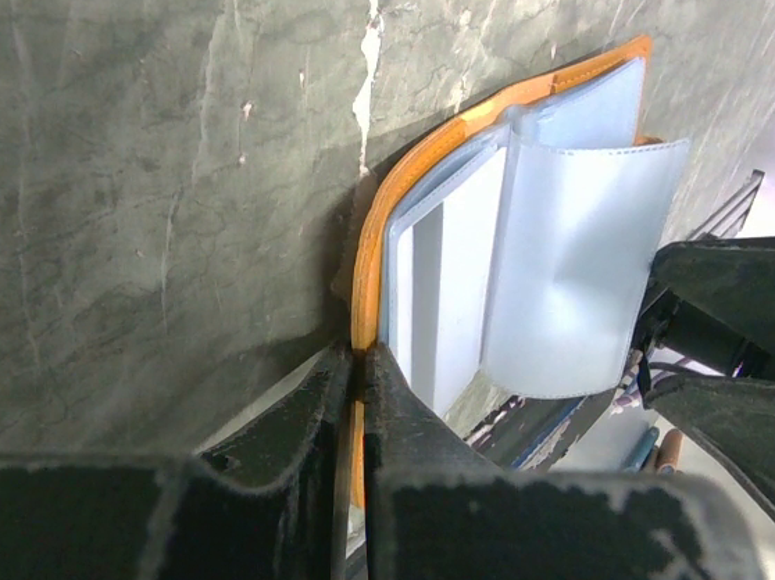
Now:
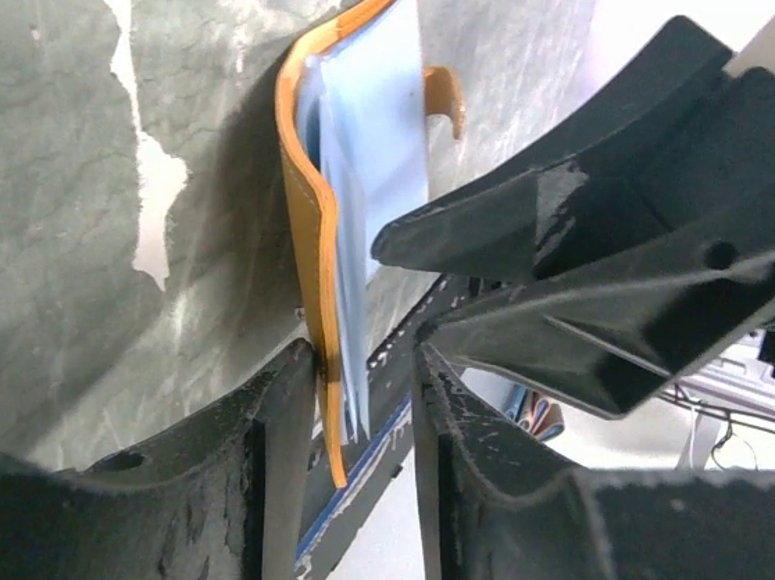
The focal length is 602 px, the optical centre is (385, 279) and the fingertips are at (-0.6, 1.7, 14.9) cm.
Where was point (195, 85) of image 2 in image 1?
[416, 125]
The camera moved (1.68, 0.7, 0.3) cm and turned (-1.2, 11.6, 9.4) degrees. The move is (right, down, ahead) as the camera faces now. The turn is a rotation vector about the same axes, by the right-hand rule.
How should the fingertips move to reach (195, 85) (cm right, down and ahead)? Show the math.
Match in image 1: (416, 125)
Lens distortion: small
Without the rotation = (416, 125) rotated by (1.2, -11.6, -9.4) degrees = (266, 116)
Disparity in x = 266 − 195 = 71 px
Pixels from centre = 266 − 385 = -119 px
Depth = (focal length × move right − pixels from centre × move ahead) ÷ disparity = (602 × 1.68 − (-119) × 0.3) ÷ 71 = (1011.36 − (-35.7)) ÷ 71 = 1047.06 ÷ 71 = 14.7 cm
Right of the camera = (x − centre x) × depth ÷ focal length = (195 − 385) × 14.7 ÷ 602 = -4.6 cm
Down from the camera = (y − centre y) × depth ÷ focal length = (85 − 279) × 14.7 ÷ 602 = -4.7 cm
From the fingertips = (right, down, depth) − fingertips = (-4.6, -4.7, 14.7) − (-0.6, 1.7, 14.9) = (-4.0, -6.4, -0.2) cm
If I closed now, would that point be between the fingertips? no
